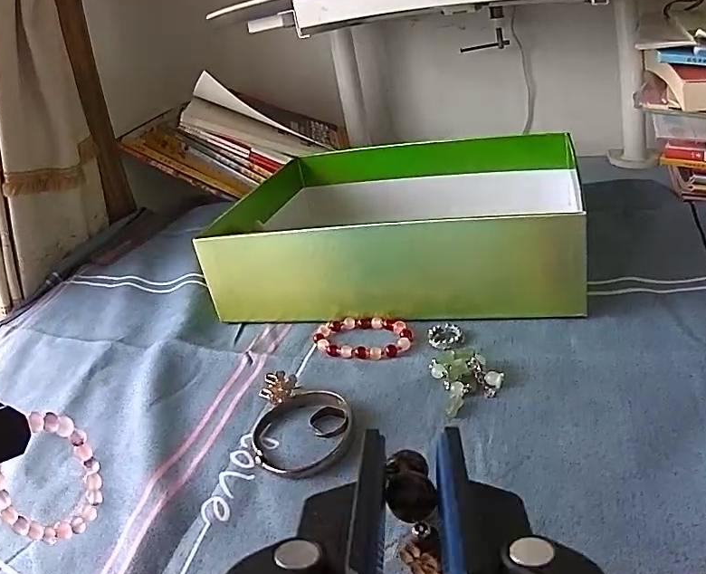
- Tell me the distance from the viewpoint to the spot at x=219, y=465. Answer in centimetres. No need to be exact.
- It's about 29 cm away.
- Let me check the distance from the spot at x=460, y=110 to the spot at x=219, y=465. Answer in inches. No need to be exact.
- Looks like 23 in.
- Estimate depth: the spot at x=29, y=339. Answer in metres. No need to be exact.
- Depth: 0.49 m.
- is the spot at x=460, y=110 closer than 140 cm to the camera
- yes
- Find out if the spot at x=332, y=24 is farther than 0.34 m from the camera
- yes
